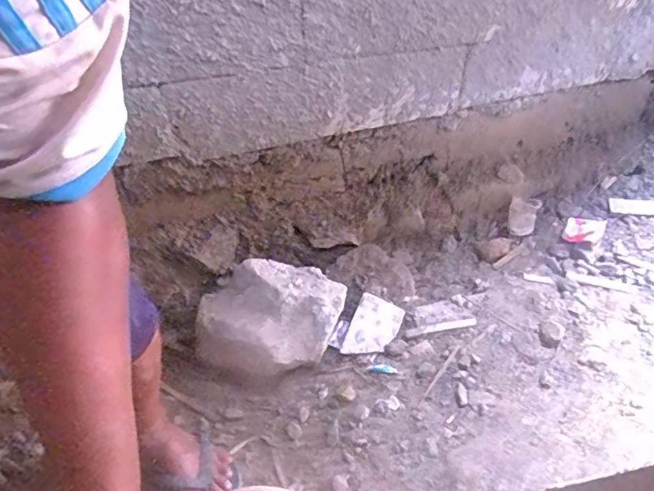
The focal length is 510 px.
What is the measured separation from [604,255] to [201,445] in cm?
99.5

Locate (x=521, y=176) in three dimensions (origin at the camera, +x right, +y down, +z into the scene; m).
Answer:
(0.501, -0.178, 1.264)

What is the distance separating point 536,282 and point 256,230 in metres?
0.673

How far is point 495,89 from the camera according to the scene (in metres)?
1.156

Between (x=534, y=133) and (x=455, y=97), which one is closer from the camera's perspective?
(x=455, y=97)

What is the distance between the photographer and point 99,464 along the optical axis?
1.031 feet

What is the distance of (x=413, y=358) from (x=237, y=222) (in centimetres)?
50.9

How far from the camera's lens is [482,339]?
107.6cm

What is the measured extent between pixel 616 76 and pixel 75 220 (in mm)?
1329

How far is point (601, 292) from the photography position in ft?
3.736

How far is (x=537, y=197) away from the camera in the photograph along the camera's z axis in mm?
1257

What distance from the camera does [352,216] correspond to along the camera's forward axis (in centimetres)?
121.8

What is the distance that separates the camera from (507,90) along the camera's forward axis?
1.168 m

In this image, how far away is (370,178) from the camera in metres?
1.248

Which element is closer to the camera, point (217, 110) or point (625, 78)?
point (217, 110)

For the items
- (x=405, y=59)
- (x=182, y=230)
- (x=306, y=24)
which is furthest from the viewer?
(x=182, y=230)

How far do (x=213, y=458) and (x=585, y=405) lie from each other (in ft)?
2.300

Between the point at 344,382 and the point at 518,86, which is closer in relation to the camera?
the point at 344,382

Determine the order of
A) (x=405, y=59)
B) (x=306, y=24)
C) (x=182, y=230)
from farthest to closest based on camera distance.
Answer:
(x=182, y=230) > (x=405, y=59) > (x=306, y=24)

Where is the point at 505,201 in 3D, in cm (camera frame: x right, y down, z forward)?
(46.6, -11.5, 128.5)

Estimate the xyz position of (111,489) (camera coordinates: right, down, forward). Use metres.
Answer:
(-0.127, 0.145, 0.314)

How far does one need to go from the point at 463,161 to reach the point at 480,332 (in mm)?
428

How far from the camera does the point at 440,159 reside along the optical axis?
123.1 centimetres
